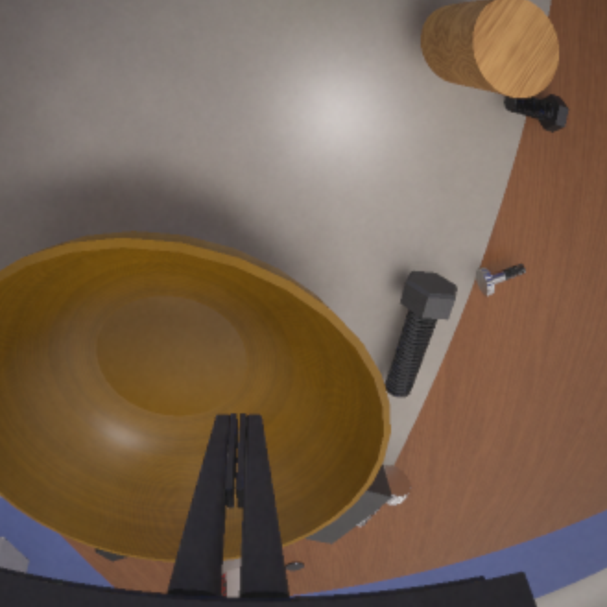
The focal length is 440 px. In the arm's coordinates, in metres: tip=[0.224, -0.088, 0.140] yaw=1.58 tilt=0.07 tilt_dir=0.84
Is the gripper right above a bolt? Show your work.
Bolt: at (428, 305)
Going straight down, the gripper lands at: (238, 313)
Offset right in the image ≈ 0.086 m
Offset up in the image ≈ 0.013 m
Image right, in the arm's axes = (cos(yaw), sin(yaw)) = (cos(1.58), sin(1.58)) = (-0.009, 1.000)
Image up, in the arm's axes = (-sin(yaw), cos(yaw)) = (-1.000, -0.009)
Move = offset right × image right + offset up × image up = 0.086 × (-0.009, 1.000) + 0.013 × (-1.000, -0.009) = (-0.014, 0.086) m
Goal = tip + move = (0.224, -0.088) + (-0.014, 0.086) = (0.210, -0.002) m
Length of the move = √((-0.014)² + 0.086²) = 0.087 m
Lined up (within 0.02 m)? 0.087 ≥ 0.02, so no
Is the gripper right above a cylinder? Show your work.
Cylinder: at (491, 45)
Going straight down, the gripper lands at: (238, 313)
Offset right in the image ≈ 0.084 m
Offset up in the image ≈ 0.127 m
Image right, in the arm's axes = (cos(yaw), sin(yaw)) = (cos(1.58), sin(1.58)) = (-0.009, 1.000)
Image up, in the arm's axes = (-sin(yaw), cos(yaw)) = (-1.000, -0.009)
Move = offset right × image right + offset up × image up = 0.084 × (-0.009, 1.000) + 0.127 × (-1.000, -0.009) = (-0.128, 0.083) m
Goal = tip + move = (0.224, -0.088) + (-0.128, 0.083) = (0.096, -0.005) m
Length of the move = √((-0.128)² + 0.083²) = 0.153 m
Lined up (within 0.02 m)? 0.153 ≥ 0.02, so no
